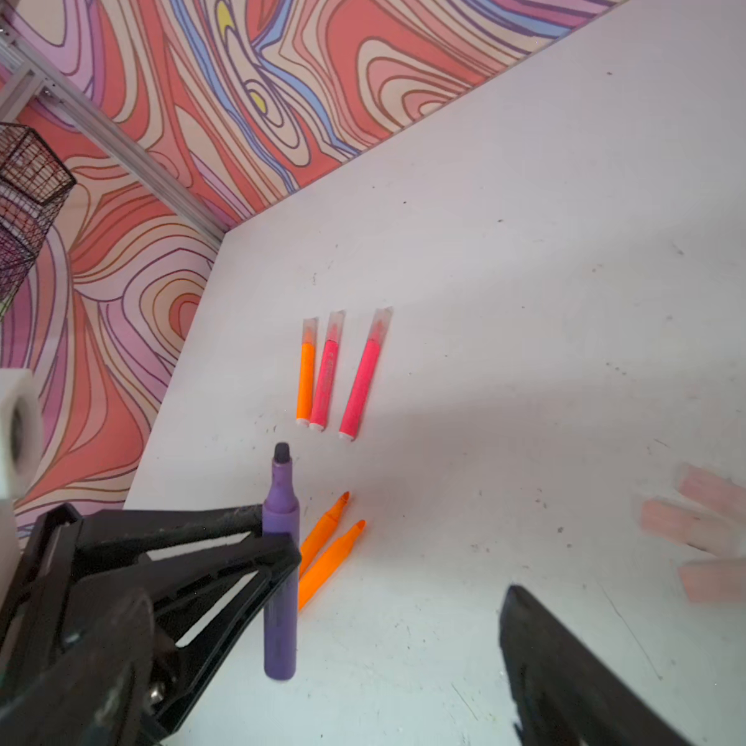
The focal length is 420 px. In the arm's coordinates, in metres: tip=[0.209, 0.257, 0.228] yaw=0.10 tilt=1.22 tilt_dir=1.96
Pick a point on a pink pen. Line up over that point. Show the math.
Pink pen: at (357, 400)
Spot straight below the gripper: (574, 676)
Gap right in the image ≈ -0.124 m
Gap up in the image ≈ 0.216 m
Image right, in the arm's axes = (cos(yaw), sin(yaw)) = (cos(0.10), sin(0.10)) = (0.995, 0.100)
Image up, in the arm's axes = (-sin(yaw), cos(yaw)) = (-0.100, 0.995)
Move = gap right × image right + gap up × image up = -0.124 × (0.995, 0.100) + 0.216 × (-0.100, 0.995) = (-0.145, 0.203) m
Goal = tip + move = (0.209, 0.257) + (-0.145, 0.203) = (0.064, 0.460) m
Distance to move = √((-0.145)² + 0.203²) = 0.249 m
Lined up to begin with (within 0.02 m)? 0.249 ≥ 0.02, so no
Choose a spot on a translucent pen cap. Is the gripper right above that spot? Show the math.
Translucent pen cap: at (308, 322)
Spot straight below the gripper: (574, 676)
Gap right in the image ≈ -0.190 m
Gap up in the image ≈ 0.353 m
Image right, in the arm's axes = (cos(yaw), sin(yaw)) = (cos(0.10), sin(0.10)) = (0.995, 0.100)
Image up, in the arm's axes = (-sin(yaw), cos(yaw)) = (-0.100, 0.995)
Move = gap right × image right + gap up × image up = -0.190 × (0.995, 0.100) + 0.353 × (-0.100, 0.995) = (-0.224, 0.332) m
Goal = tip + move = (0.209, 0.257) + (-0.224, 0.332) = (-0.015, 0.589) m
Distance to move = √((-0.224)² + 0.332²) = 0.400 m
Lined up (within 0.02 m)? 0.400 ≥ 0.02, so no
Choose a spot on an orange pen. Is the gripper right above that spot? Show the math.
Orange pen: at (337, 552)
Spot straight below the gripper: (574, 676)
Gap right in the image ≈ -0.155 m
Gap up in the image ≈ 0.086 m
Image right, in the arm's axes = (cos(yaw), sin(yaw)) = (cos(0.10), sin(0.10)) = (0.995, 0.100)
Image up, in the arm's axes = (-sin(yaw), cos(yaw)) = (-0.100, 0.995)
Move = gap right × image right + gap up × image up = -0.155 × (0.995, 0.100) + 0.086 × (-0.100, 0.995) = (-0.163, 0.070) m
Goal = tip + move = (0.209, 0.257) + (-0.163, 0.070) = (0.046, 0.327) m
Distance to move = √((-0.163)² + 0.070²) = 0.177 m
Lined up (within 0.02 m)? 0.177 ≥ 0.02, so no
